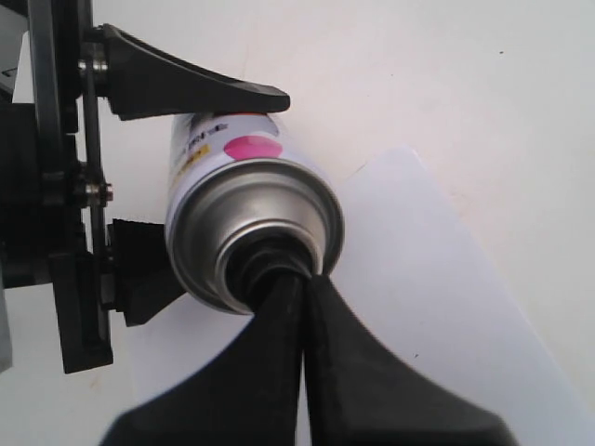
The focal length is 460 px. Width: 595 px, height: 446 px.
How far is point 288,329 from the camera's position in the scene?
3.47 inches

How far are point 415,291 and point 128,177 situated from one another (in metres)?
0.277

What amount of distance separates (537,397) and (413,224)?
98 millimetres

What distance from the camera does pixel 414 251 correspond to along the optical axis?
0.243 metres

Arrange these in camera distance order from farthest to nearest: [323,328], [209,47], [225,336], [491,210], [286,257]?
[209,47] → [225,336] → [491,210] → [286,257] → [323,328]

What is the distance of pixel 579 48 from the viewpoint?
0.253 metres

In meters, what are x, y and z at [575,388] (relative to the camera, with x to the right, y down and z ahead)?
(0.112, 0.074, 0.185)

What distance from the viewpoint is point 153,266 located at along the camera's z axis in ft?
0.707

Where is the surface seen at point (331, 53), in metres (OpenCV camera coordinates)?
(0.026, -0.116, 0.350)

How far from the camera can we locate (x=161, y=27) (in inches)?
19.98

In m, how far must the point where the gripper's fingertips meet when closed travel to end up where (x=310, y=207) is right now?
0.039

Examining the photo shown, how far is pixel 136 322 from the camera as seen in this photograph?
8.52 inches

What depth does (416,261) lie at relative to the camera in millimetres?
240

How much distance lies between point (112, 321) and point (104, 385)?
0.043 meters

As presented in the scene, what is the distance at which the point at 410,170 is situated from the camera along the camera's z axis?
26.7cm

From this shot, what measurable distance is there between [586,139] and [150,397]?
28.2 centimetres

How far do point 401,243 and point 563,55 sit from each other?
5.44 inches

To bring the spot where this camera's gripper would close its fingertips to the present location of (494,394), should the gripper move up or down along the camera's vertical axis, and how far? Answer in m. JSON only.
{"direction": "down", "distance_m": 0.047}

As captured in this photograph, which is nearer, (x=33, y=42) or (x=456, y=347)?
(x=33, y=42)

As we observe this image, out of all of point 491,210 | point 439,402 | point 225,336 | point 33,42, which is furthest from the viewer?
point 225,336

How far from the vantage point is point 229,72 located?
0.405 meters

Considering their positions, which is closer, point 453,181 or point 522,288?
point 522,288

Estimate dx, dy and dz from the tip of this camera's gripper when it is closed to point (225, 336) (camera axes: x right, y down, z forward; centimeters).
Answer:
(-4.4, 4.5, 15.5)

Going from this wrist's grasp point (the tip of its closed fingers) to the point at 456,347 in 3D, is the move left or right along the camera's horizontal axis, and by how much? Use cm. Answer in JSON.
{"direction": "right", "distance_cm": 7.2}

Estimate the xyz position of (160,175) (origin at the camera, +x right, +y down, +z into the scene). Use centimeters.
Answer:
(-11.4, -2.5, 38.3)

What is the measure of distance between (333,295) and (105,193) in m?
0.112

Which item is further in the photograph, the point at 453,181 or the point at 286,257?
the point at 453,181
